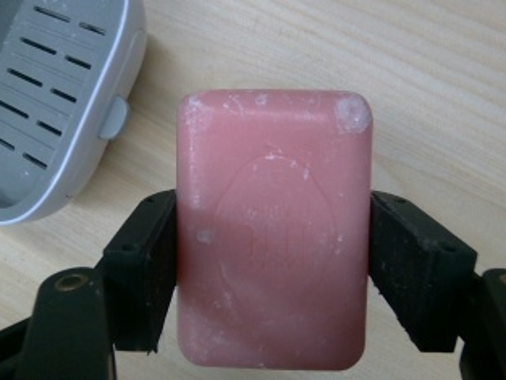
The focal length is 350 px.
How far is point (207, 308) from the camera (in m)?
0.087
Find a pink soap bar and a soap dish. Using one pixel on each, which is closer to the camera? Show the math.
Pink soap bar: pixel (274, 144), depth ≈ 8.4 cm
Soap dish: pixel (46, 59), depth ≈ 16.8 cm
Depths: 8.4 < 16.8
Answer: pink soap bar
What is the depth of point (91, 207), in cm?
19.7
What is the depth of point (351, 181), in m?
0.084
